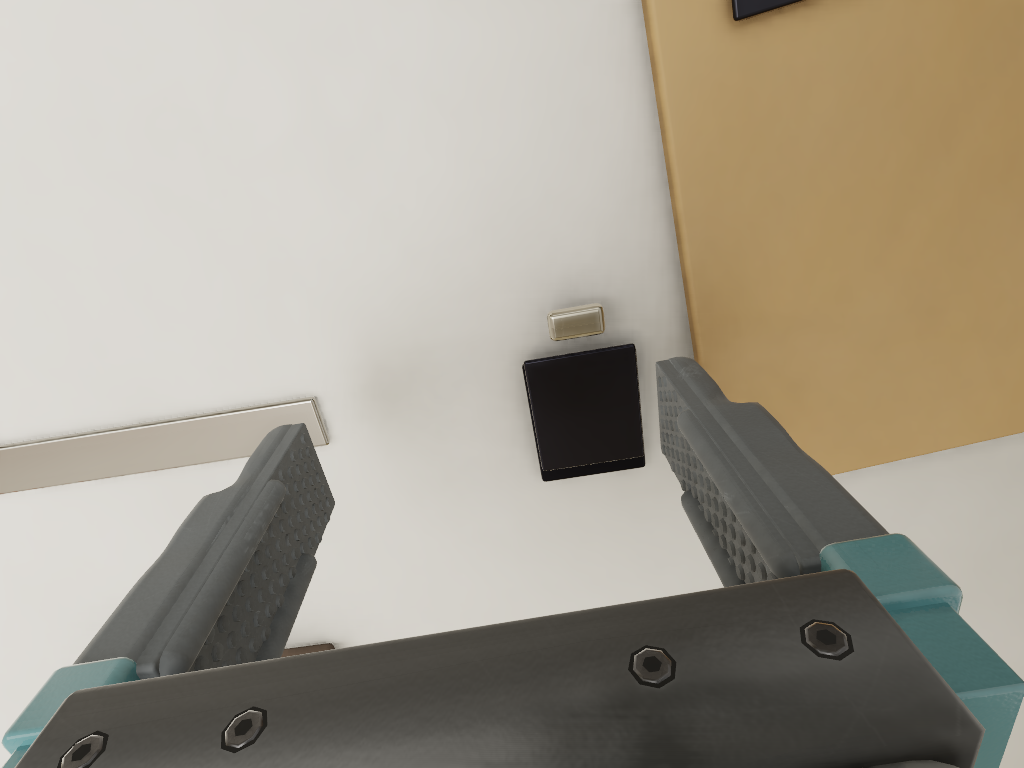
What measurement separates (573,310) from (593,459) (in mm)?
60

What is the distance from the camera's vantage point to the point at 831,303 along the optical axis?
0.177 metres

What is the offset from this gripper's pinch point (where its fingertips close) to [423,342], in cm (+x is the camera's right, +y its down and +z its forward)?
(-2.4, -2.9, 3.6)

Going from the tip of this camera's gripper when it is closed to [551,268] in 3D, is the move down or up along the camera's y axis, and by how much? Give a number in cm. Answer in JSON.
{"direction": "up", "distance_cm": 5.2}

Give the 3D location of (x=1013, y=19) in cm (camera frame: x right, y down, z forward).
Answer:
(13.3, -9.6, 14.5)

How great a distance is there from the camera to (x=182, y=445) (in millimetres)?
202

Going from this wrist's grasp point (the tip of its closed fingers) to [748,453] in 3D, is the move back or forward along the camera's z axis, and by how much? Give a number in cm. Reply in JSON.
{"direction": "back", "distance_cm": 5.2}

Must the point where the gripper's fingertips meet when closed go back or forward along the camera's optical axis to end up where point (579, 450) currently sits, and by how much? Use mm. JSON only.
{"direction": "forward", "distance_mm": 47}

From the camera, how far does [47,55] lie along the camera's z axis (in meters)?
0.153

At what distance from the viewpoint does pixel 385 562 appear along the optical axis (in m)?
0.229

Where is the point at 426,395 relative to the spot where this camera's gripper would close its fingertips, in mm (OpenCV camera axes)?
(-24, -10, 45)

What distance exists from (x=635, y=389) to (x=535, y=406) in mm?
35

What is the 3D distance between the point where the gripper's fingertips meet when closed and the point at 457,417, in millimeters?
50

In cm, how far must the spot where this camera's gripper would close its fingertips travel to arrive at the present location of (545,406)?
4.4

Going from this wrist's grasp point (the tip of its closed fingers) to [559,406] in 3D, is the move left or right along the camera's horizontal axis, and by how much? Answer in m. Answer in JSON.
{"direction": "right", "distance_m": 0.023}

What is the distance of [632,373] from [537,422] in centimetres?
3.7

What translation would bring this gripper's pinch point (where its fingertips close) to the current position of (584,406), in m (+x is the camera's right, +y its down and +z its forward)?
(0.032, -0.006, 0.040)

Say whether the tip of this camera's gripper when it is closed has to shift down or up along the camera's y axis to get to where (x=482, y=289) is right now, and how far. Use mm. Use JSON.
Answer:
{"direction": "up", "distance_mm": 46}

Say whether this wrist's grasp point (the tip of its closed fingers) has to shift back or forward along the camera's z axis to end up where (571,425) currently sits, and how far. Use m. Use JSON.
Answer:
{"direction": "forward", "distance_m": 0.043}

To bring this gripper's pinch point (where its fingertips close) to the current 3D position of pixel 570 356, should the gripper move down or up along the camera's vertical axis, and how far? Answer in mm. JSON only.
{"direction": "up", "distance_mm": 24}
